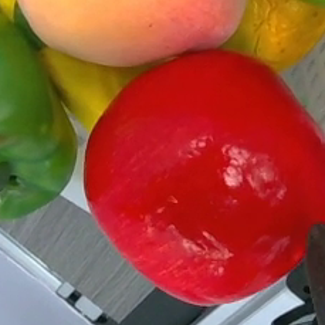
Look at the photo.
Do you know how wide the red apple @ (212, 178) is?
Answer: 6.8 centimetres
So how far away from us is the red apple @ (212, 178) in this picture?
Answer: 15.1 centimetres
